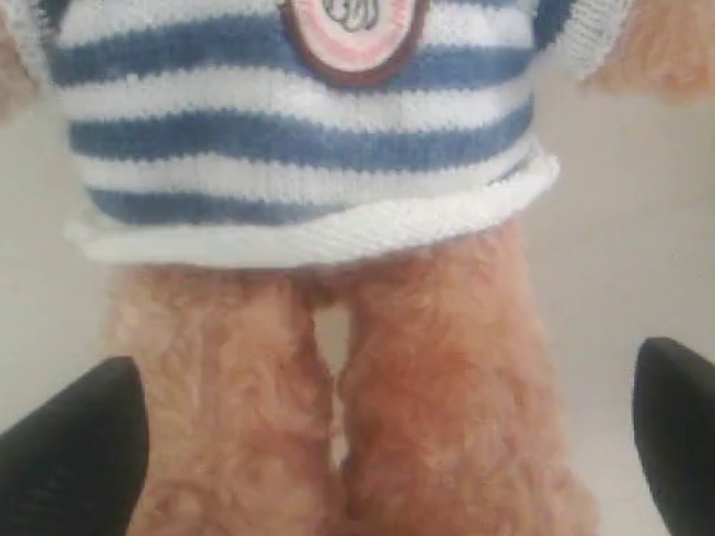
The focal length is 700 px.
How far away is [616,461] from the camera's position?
0.887ft

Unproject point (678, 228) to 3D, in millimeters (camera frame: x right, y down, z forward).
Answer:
(116, -14, 250)

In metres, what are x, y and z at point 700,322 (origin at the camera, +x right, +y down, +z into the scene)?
(0.128, 0.020, 0.260)

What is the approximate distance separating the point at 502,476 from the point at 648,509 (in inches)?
5.79

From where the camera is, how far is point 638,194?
24.5 centimetres

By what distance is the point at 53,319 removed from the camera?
0.775 ft

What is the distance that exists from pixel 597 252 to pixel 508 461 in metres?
0.11

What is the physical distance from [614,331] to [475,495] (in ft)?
0.40

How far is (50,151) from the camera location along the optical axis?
0.733ft

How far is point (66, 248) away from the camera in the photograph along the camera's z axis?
0.759 feet

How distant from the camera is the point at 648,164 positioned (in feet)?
0.80

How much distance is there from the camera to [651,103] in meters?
0.24

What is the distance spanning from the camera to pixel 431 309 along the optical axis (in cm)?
16.9

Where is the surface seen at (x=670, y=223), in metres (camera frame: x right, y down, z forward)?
(0.113, -0.016, 0.249)

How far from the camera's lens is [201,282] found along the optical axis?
16.8cm

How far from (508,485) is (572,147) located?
12.6 cm
